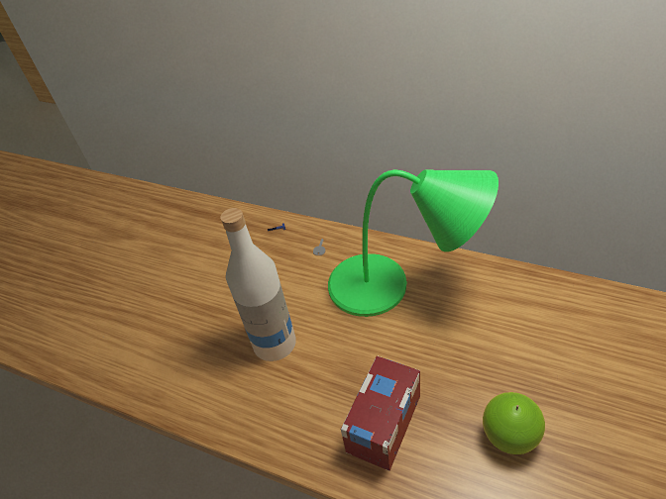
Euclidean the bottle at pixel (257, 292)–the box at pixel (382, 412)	24.5 centimetres.
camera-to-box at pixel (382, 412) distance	75.2 centimetres.
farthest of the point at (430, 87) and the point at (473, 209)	The point at (430, 87).
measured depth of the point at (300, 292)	102.1 centimetres.
